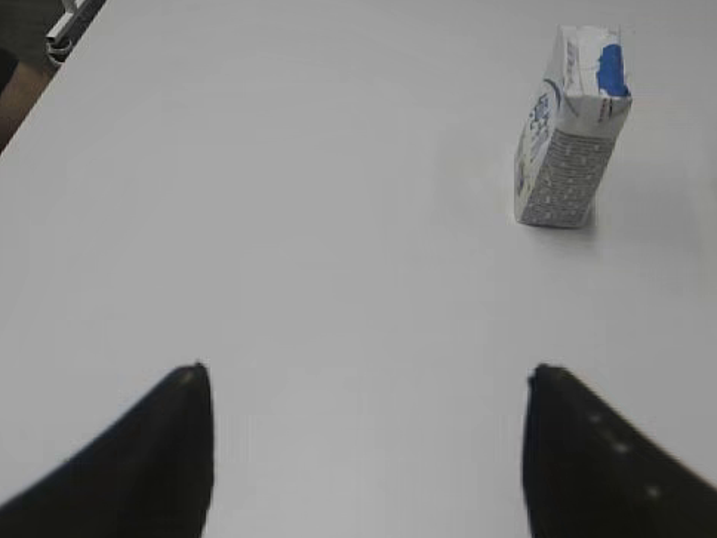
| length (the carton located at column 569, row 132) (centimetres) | 11.8 |
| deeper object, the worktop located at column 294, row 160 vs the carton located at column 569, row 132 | worktop |
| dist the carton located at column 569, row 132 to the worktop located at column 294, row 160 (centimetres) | 18.0 |
